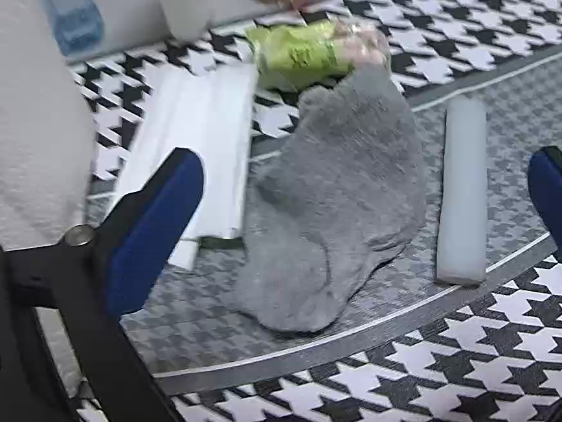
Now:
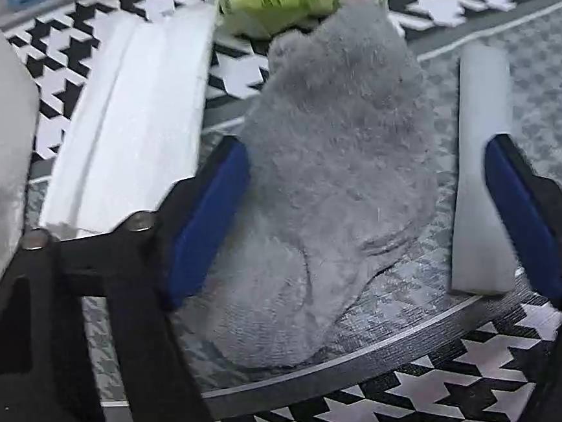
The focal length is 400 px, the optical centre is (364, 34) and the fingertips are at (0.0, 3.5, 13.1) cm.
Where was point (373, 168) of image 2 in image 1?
[378, 187]
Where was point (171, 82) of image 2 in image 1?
[219, 123]
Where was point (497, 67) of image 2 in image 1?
[477, 115]
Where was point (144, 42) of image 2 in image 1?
[193, 91]
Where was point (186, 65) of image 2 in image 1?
[231, 110]
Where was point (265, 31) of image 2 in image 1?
[293, 86]
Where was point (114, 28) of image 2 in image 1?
[165, 78]
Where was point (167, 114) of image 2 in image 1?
[218, 148]
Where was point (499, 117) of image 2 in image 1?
[477, 153]
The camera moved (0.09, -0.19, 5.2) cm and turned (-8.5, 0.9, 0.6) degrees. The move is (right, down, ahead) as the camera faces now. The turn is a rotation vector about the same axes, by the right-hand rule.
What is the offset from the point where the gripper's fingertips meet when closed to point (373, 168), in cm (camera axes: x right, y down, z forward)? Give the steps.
In image 1: (378, 187)
Lens distortion: too large to triangulate
Estimated depth ≈ 12.8 cm
Right of the camera ≈ 0.3 cm
Down from the camera ≈ 4.5 cm
From the fingertips = (right, down, depth) - fingertips = (0.3, 4.5, 12.8) - (0.0, 3.5, 13.1) = (0.3, 1.0, -0.3) cm
Between the fingers? yes
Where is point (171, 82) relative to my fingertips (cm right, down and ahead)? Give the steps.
In image 1: (219, 123)
Lens distortion: too large to triangulate
Estimated depth ≈ 15.7 cm
Right of the camera ≈ -8.3 cm
Down from the camera ≈ 2.1 cm
From the fingertips = (right, down, depth) - fingertips = (-8.3, 2.1, 15.7) - (0.0, 3.5, 13.1) = (-8.3, -1.4, 2.6) cm
Between the fingers? no
